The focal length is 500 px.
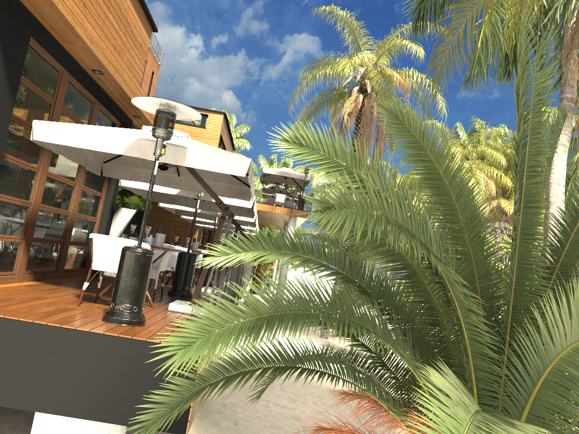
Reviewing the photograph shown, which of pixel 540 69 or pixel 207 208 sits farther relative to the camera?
pixel 207 208

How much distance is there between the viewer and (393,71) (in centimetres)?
1874

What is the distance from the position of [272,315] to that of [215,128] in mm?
20524

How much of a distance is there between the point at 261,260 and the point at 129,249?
1.36m

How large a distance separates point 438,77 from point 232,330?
5.72m

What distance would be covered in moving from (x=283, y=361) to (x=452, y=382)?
1395 mm

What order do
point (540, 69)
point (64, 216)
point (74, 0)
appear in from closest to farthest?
point (540, 69) → point (74, 0) → point (64, 216)

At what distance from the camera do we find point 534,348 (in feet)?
11.8

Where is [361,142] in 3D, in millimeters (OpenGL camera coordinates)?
(2720, 2444, -18916)

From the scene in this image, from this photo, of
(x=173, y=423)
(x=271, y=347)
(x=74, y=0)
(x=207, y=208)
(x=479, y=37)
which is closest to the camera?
(x=173, y=423)

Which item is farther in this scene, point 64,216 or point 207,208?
point 207,208

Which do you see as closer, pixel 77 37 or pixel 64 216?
pixel 77 37

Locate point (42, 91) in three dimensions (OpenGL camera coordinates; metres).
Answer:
(-3.04, 1.43, -6.15)

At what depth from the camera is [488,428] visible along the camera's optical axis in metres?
2.31

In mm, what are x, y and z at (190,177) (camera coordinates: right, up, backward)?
(-1538, 463, -7814)

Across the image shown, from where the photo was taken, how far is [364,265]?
14.3ft

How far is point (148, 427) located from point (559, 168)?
388 inches

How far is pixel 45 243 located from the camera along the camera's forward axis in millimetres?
6996

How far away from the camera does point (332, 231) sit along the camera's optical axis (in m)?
5.51

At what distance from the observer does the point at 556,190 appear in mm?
10330

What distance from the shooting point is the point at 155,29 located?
9.71 m

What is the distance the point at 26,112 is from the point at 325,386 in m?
8.49

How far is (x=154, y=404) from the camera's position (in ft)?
11.7
